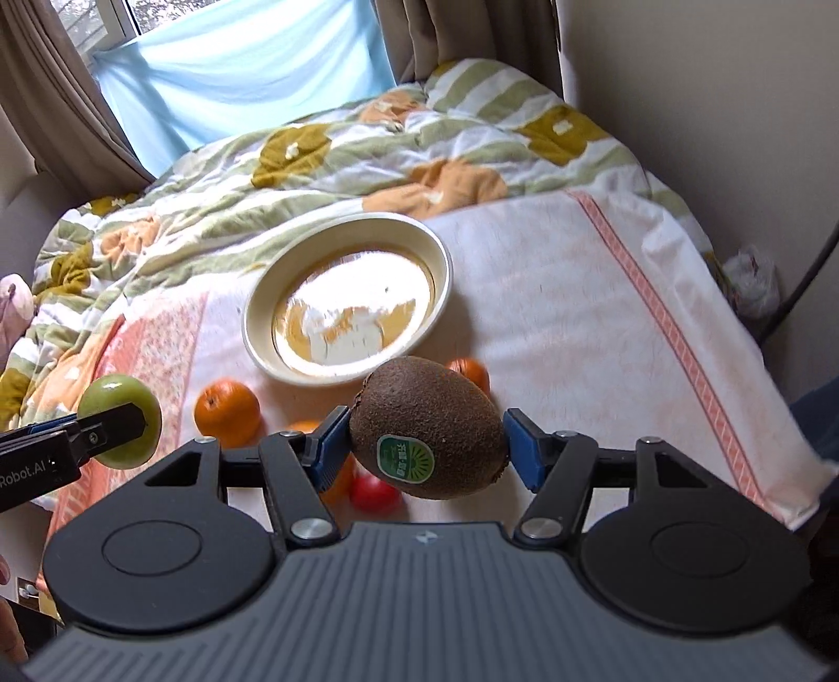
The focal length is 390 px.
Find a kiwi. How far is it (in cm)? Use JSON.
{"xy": [426, 432], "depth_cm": 11.5}
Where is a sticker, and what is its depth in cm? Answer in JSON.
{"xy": [403, 458], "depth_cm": 11.5}
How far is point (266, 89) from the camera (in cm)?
124.8
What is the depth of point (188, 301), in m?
0.434
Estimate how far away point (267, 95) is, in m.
1.266
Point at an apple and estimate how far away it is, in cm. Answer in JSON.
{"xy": [109, 392], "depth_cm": 14.9}
